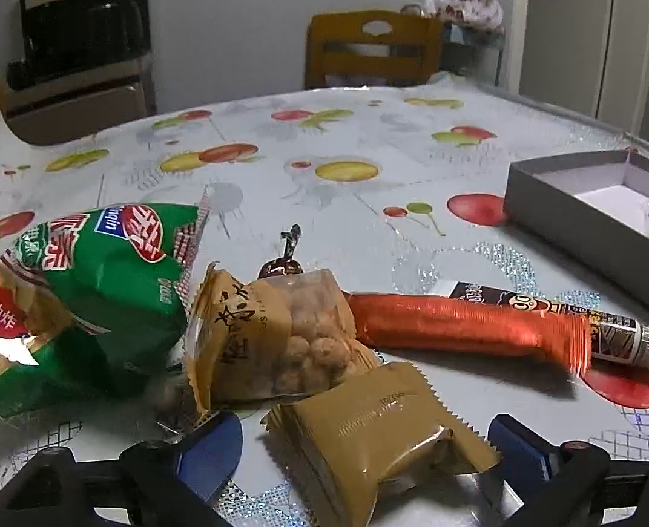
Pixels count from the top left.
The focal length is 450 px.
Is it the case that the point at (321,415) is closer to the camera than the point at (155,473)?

nope

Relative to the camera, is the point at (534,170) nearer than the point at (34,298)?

nope

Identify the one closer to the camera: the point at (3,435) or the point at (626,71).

point at (3,435)

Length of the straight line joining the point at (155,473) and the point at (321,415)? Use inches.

2.6

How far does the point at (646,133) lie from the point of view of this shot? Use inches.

80.0

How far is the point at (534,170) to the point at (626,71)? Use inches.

93.9

